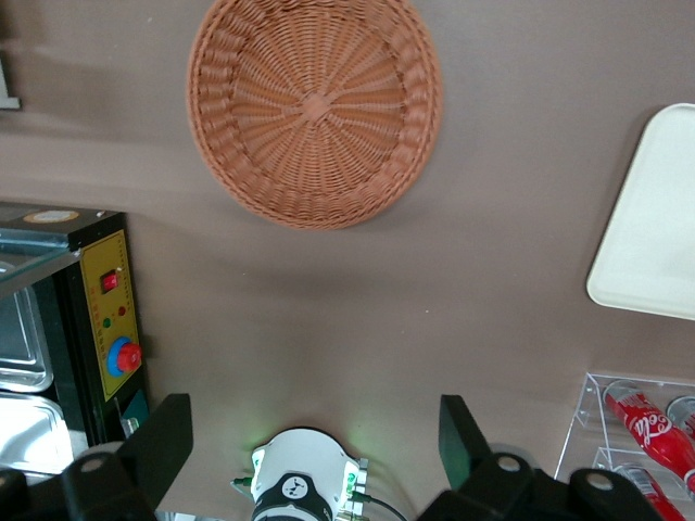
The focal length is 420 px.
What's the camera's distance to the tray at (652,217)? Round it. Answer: 0.54 metres
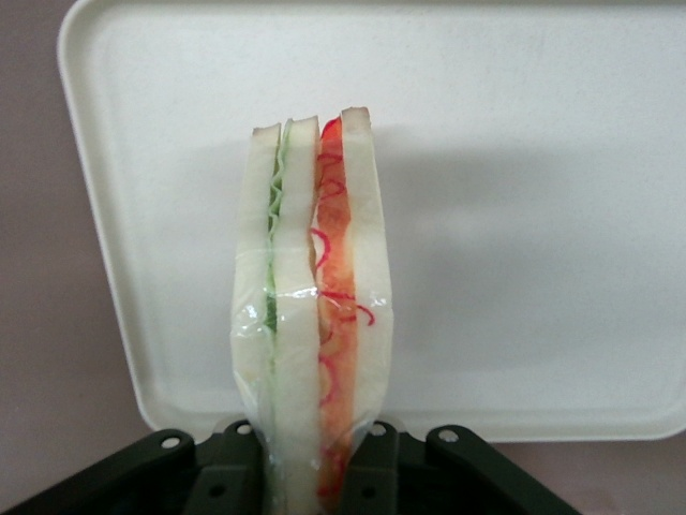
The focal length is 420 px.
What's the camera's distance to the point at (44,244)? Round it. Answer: 0.24 metres
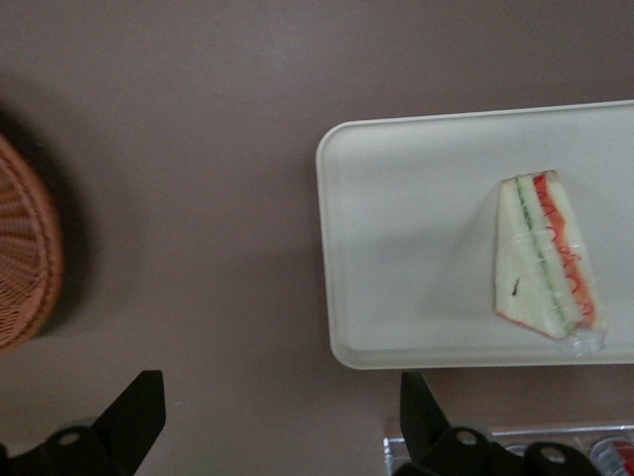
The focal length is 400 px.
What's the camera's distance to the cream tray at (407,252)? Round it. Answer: 0.40 metres
